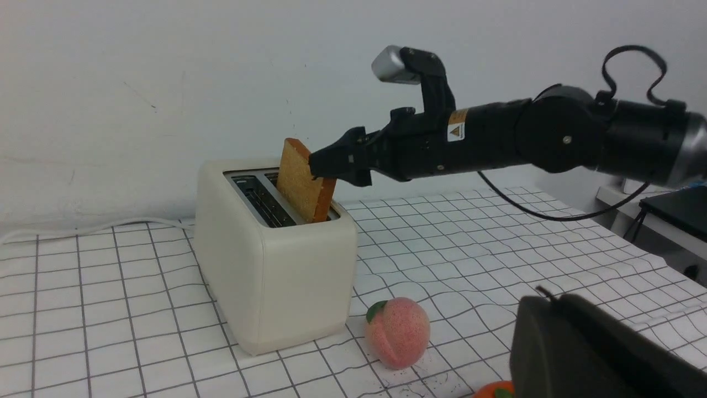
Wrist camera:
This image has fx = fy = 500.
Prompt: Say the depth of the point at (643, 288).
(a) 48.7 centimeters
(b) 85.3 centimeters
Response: b

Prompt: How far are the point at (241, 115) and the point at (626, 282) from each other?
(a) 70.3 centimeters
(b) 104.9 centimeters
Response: a

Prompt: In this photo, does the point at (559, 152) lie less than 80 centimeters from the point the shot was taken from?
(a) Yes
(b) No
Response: a

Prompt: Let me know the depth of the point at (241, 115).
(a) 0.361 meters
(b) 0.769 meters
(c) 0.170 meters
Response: b

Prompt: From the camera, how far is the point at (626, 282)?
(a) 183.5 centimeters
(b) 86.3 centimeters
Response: b

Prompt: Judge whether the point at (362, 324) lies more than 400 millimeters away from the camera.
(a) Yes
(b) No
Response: a

